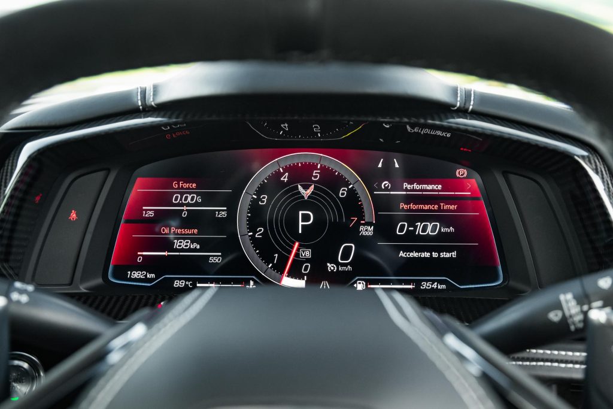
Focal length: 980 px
The distance from the camera to the tachometer dial comes out to 70.3 cm.
The distance from the camera to the red tachometer needle comes out to 70.2 cm.
The distance from the camera to the spot at pixel column 171, row 216 comes out to 69.5 cm.
The distance from the camera to the spot at pixel column 251, row 161 comes out to 70.3 cm.
The distance from the camera to the spot at pixel column 191, row 185 comes out to 70.2 cm.
The distance from the camera to the spot at pixel column 447, row 272 comes out to 68.4 cm.
The distance from the tachometer dial located at column 303, row 218 to the red tachometer needle located at column 290, row 260 is 3.2 cm.
The estimated distance from the spot at pixel column 171, row 216 to the spot at pixel column 251, row 161 is 6.9 cm.
